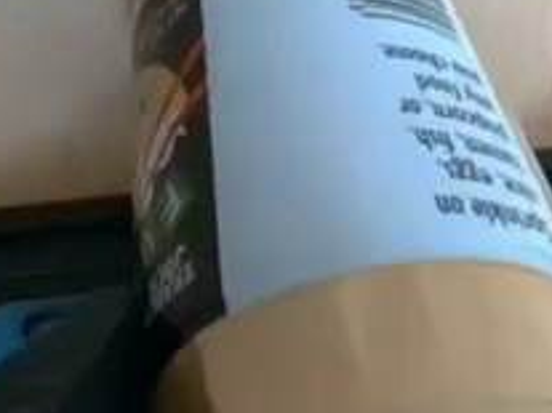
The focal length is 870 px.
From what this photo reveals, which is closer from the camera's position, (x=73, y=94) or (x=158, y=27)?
(x=158, y=27)

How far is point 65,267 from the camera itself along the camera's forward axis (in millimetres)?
183

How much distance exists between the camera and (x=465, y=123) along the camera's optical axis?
0.106 metres

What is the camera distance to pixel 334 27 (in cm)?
11.5

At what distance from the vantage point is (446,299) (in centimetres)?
8.3

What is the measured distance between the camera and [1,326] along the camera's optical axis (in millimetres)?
172

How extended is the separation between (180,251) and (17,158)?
0.288 feet

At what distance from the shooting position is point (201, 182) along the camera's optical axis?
10.5 cm

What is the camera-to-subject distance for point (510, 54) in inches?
7.29

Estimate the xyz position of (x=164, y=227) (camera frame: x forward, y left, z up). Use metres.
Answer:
(0.107, 0.014, -0.003)

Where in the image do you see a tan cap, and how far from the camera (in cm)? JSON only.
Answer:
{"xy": [361, 297], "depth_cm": 8.4}

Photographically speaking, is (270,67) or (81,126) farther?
(81,126)

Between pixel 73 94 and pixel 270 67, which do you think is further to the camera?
pixel 73 94

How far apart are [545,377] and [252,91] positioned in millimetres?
51

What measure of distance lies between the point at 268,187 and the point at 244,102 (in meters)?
0.016

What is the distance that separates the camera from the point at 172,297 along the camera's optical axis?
3.87 inches

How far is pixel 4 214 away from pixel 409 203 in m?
0.116

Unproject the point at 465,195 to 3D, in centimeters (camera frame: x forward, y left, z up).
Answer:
(9.6, -2.1, 0.1)
